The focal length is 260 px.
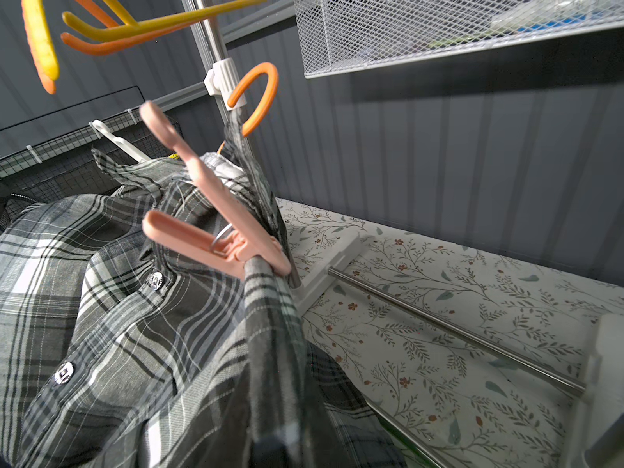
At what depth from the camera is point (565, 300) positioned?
17.37 inches

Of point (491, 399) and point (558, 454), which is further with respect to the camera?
point (491, 399)

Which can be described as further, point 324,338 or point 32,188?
point 32,188

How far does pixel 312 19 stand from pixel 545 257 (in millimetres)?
525

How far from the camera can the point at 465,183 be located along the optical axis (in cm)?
50.5

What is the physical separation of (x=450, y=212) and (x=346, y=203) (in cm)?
24.9

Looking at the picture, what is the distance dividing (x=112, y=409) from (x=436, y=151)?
1.800 ft

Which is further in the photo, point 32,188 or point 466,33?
point 32,188

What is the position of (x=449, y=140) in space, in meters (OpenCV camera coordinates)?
(0.232, -0.150, 0.480)

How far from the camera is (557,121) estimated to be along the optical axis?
1.279 feet

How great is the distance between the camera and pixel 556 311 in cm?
42.9

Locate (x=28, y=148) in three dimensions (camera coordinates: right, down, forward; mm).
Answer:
(-586, -165, 470)

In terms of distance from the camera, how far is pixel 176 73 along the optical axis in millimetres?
677

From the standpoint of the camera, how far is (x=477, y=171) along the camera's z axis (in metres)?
0.482

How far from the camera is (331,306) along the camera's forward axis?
50.5cm

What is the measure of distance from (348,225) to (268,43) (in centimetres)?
44.7

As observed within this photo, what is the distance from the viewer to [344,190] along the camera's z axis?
699mm
